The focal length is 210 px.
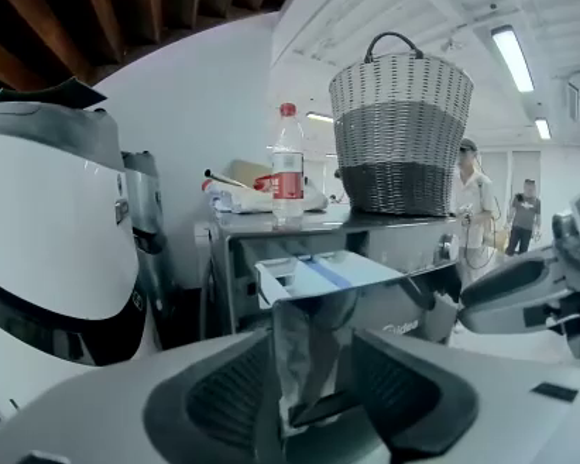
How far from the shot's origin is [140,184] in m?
0.903

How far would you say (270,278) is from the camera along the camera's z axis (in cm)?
24.0

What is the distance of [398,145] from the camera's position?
0.457 metres

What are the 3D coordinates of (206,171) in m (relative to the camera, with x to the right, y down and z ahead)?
(-0.362, -0.259, 0.873)

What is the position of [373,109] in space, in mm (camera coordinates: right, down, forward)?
(205, -310, 460)

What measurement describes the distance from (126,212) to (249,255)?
1.438 ft

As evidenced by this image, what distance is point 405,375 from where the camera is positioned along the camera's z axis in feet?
0.216

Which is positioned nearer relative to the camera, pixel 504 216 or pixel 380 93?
pixel 380 93

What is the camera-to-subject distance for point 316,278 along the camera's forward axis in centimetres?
26.7

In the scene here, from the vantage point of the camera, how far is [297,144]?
39.0cm

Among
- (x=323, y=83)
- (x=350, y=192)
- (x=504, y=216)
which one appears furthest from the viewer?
(x=504, y=216)

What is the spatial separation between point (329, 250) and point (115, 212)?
0.452 meters

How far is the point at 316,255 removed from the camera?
0.316 metres

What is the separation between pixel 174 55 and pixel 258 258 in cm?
177.0

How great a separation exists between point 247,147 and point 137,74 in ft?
3.246

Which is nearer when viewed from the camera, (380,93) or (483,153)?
(380,93)

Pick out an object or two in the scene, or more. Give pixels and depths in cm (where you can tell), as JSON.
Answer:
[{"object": "large white appliance", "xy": [14, 246]}, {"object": "red-capped bottle", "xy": [288, 161], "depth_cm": 38.5}, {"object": "woven basket", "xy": [401, 138], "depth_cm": 44.8}, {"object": "drawer", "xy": [323, 277], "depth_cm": 26.5}]

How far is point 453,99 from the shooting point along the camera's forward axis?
1.292 feet
